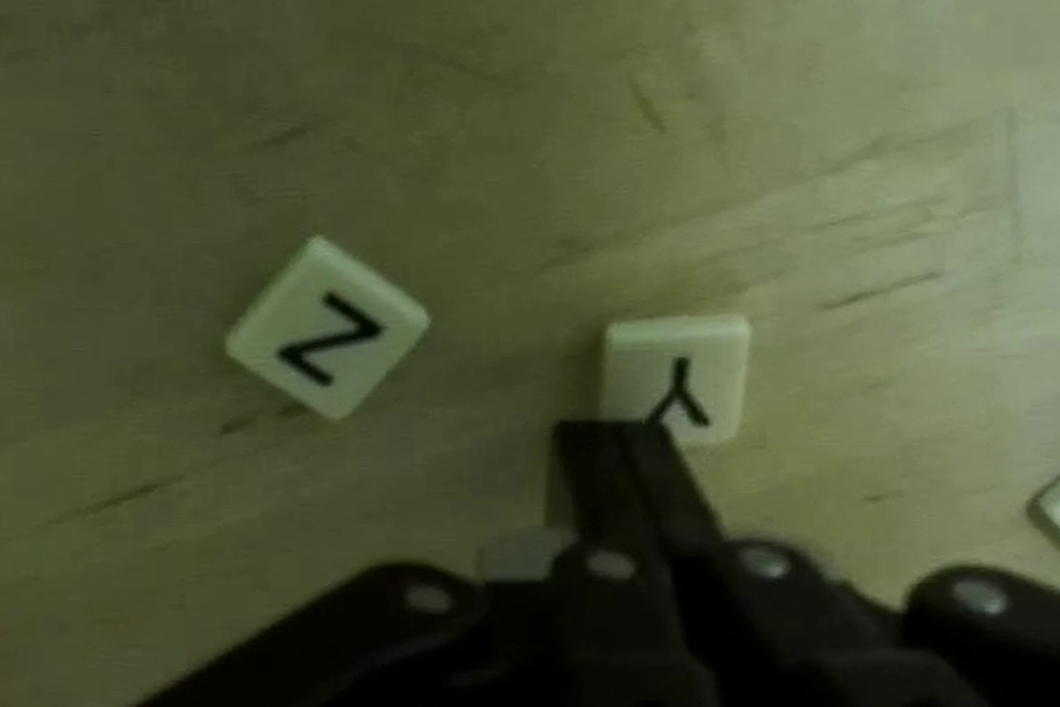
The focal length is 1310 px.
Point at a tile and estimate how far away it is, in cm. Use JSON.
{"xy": [329, 329], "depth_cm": 16.0}
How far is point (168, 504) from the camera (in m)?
0.177
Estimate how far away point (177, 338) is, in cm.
16.4
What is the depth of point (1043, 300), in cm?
17.4
